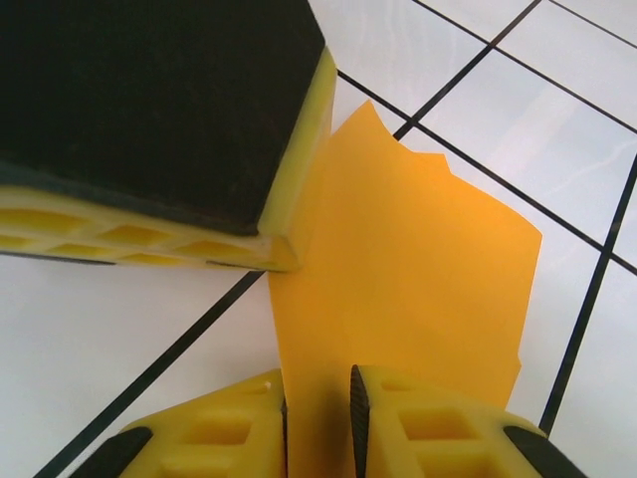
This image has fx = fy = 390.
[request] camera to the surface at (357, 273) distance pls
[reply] Around 12.9 cm
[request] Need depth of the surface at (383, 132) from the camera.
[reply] Around 16.5 cm
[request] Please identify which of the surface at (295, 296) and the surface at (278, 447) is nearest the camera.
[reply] The surface at (278, 447)
